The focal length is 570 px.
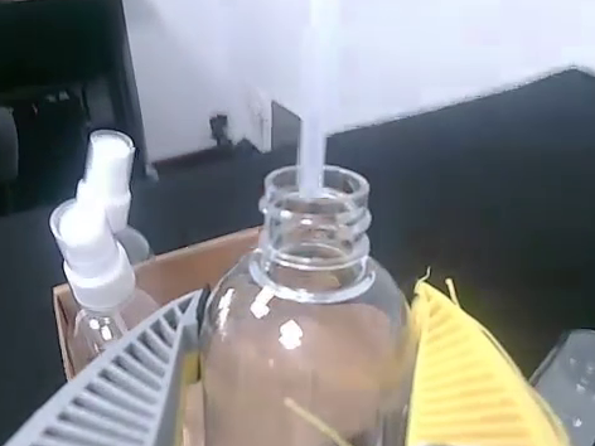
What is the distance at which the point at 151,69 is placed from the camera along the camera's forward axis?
180.1cm

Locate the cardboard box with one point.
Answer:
(168, 274)

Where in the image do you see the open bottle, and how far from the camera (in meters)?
(304,348), 0.107 meters

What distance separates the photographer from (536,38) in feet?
2.681

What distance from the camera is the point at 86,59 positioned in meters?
1.604

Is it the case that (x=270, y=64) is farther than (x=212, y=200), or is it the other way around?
(x=270, y=64)

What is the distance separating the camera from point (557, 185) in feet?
1.744

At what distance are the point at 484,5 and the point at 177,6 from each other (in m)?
1.113

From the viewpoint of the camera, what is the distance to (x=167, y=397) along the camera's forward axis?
0.315 ft

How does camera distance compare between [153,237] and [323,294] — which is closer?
[323,294]

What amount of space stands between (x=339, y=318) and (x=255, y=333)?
1.6 cm

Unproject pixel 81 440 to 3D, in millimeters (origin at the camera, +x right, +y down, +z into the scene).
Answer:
(-32, 32, 85)

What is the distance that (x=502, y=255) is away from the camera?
445 mm

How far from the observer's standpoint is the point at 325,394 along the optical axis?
0.106 meters

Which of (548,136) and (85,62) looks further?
(85,62)

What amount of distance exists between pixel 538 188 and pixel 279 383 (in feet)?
1.585

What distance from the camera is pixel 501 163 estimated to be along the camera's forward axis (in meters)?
0.573

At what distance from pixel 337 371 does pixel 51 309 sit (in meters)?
0.332

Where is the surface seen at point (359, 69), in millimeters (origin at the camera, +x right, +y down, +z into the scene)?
(132, -324, 1204)
